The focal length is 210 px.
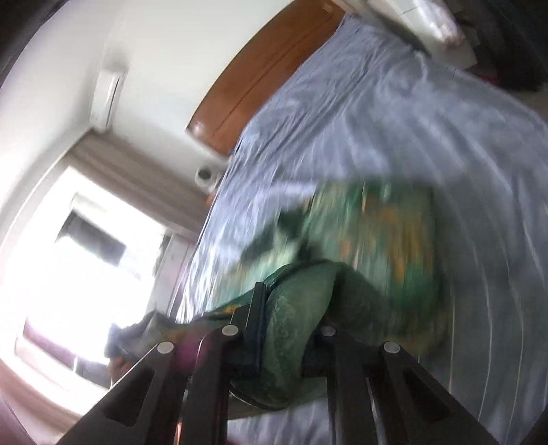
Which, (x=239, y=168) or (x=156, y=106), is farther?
(x=156, y=106)

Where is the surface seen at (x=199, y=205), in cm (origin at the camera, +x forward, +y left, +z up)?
(231.0, 90.5, 34.6)

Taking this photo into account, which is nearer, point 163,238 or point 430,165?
point 430,165

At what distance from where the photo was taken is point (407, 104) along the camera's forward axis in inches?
14.62

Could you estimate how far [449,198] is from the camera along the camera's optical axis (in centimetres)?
23.0

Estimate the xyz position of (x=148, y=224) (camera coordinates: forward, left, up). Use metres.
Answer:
(2.267, 1.604, 0.138)

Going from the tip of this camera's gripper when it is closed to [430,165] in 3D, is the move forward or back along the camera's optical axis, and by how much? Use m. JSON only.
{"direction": "forward", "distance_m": 0.149}

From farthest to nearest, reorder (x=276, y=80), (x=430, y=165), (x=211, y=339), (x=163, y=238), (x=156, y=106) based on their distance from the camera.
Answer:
1. (x=163, y=238)
2. (x=156, y=106)
3. (x=276, y=80)
4. (x=430, y=165)
5. (x=211, y=339)

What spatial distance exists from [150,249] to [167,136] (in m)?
1.543

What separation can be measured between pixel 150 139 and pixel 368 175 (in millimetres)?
2600

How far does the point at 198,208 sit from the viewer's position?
228.8 cm

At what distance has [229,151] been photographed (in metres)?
1.831

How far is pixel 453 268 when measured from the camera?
7.43 inches

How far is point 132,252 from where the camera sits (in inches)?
101.75

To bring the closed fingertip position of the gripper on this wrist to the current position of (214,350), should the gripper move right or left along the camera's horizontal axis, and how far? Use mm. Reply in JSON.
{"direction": "left", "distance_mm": 24}

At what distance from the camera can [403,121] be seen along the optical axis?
37.0 centimetres

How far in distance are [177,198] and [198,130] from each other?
87.8 centimetres

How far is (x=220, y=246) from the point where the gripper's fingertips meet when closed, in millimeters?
775

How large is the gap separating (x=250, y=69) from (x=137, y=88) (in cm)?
137.3

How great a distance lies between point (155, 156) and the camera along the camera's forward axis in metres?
2.235

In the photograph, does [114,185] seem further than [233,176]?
Yes

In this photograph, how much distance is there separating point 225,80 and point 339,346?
1.858 metres

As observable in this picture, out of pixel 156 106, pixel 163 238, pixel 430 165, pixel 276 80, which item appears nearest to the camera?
pixel 430 165

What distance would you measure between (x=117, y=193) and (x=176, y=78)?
1.483 metres

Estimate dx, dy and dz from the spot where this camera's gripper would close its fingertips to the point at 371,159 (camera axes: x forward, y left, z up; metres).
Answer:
(0.280, -0.203, 0.202)

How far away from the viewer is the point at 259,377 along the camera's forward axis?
0.067m

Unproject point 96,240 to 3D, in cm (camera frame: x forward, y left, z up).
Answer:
(232.5, 274.5, -7.0)
